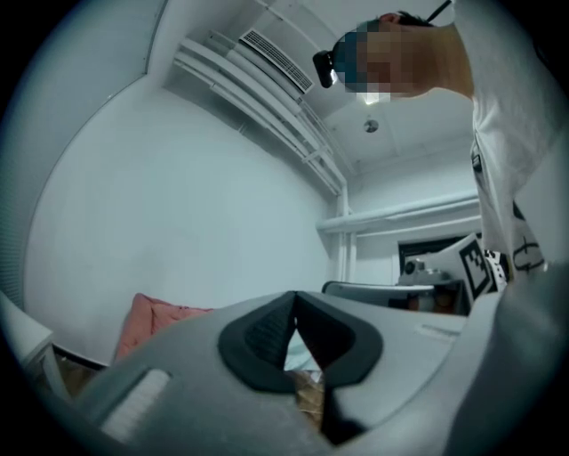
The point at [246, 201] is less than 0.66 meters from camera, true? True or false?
False.
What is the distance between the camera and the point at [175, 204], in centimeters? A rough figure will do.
92 centimeters.
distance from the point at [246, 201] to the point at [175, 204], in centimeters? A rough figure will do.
70 centimeters.
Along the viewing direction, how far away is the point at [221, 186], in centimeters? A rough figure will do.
123 centimeters.
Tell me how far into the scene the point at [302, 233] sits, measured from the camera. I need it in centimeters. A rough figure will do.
199 centimeters.
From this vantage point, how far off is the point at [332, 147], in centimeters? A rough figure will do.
200 centimeters.
